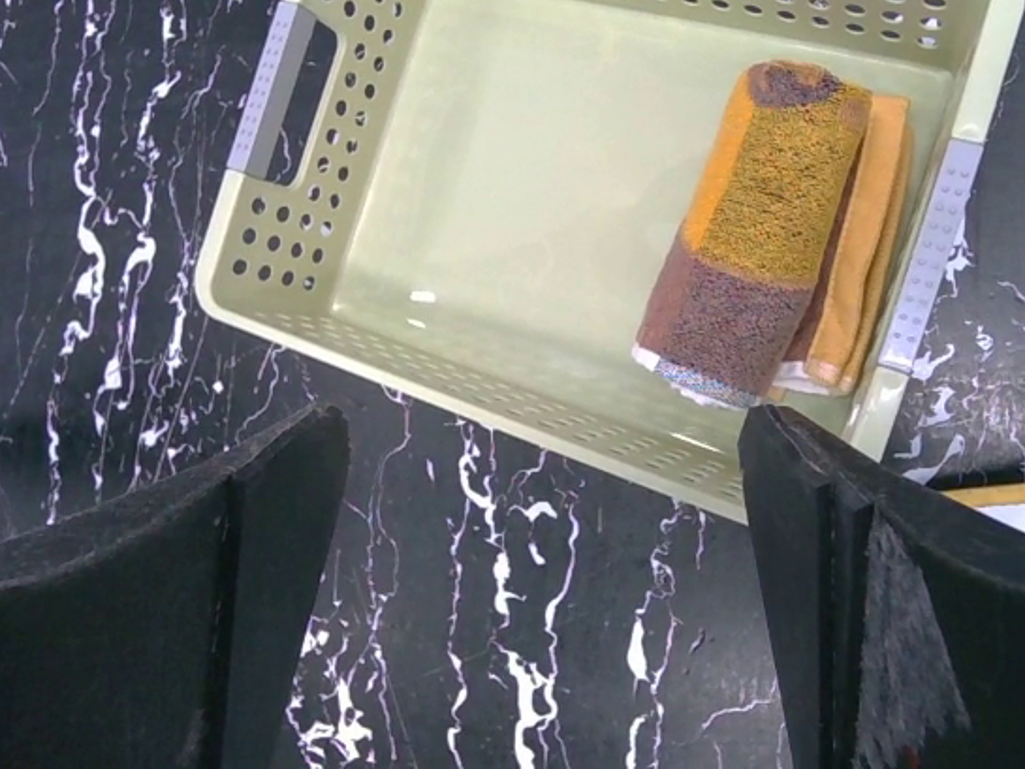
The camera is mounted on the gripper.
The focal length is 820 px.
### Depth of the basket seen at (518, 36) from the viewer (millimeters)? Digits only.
414

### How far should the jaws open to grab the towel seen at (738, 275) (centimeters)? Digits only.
5.4

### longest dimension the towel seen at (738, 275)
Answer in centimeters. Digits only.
12.8

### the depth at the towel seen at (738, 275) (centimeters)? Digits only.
30.5

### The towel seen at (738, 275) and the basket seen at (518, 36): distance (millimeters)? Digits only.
192

